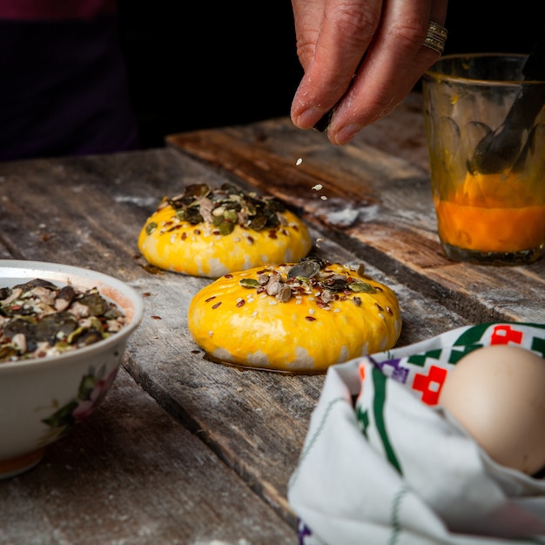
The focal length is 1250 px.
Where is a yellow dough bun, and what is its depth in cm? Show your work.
Location: (294, 317)
Opposite edges: (188, 320), (399, 313)
Size in pixels = √((399 - 188)² + (320 - 313)²) = 211 px
Actual size ≈ 10.0 cm
Distance from the camera = focal length · actual size / size in pixels = 1250 · 10.0 / 211 = 59.2 cm
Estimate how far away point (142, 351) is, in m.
0.604
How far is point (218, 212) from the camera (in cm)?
69.5
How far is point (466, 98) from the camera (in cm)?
67.4
